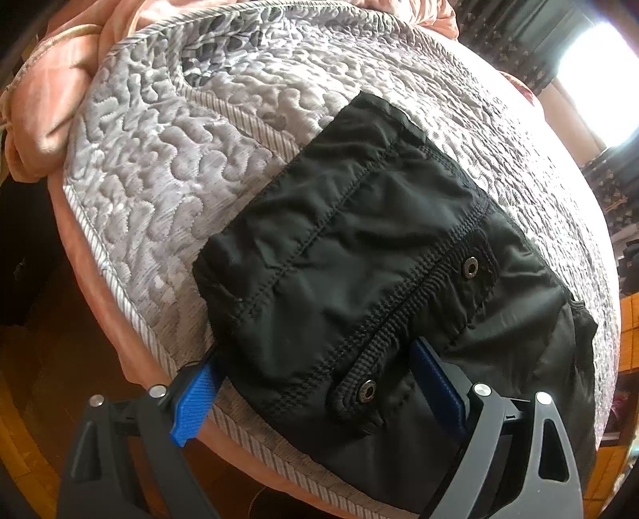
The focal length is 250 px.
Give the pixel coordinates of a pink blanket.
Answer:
(48, 100)

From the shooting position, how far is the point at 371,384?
0.316 feet

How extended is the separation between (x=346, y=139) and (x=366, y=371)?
114 mm

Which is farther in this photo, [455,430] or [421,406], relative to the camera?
[421,406]

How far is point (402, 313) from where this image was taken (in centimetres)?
10.1

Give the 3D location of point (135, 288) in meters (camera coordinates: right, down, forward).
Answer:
(-0.110, 0.010, 0.116)

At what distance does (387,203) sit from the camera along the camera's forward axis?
10.9 centimetres

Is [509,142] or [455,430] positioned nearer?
[455,430]

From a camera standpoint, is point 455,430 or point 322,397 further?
point 322,397

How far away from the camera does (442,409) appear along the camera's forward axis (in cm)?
7.3

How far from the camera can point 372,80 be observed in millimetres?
203

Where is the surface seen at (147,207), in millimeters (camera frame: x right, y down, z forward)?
(-114, -43, 130)

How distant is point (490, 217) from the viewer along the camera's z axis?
0.388ft

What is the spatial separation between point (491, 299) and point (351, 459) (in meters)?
0.12

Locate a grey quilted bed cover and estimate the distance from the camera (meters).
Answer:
[180, 160], 0.144 meters

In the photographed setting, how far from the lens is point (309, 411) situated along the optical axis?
9.1 centimetres

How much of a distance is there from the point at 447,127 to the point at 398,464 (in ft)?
0.99

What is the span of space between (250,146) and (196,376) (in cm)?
15.5

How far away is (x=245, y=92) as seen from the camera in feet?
0.54
